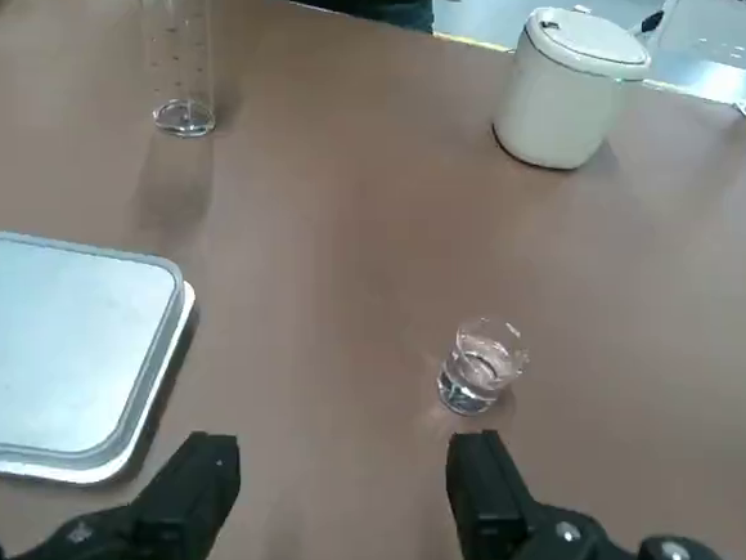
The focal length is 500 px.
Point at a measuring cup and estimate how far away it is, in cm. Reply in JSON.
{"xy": [484, 367], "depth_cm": 33.4}
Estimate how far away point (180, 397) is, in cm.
32.3
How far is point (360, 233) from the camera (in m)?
0.459
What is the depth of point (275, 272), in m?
0.409
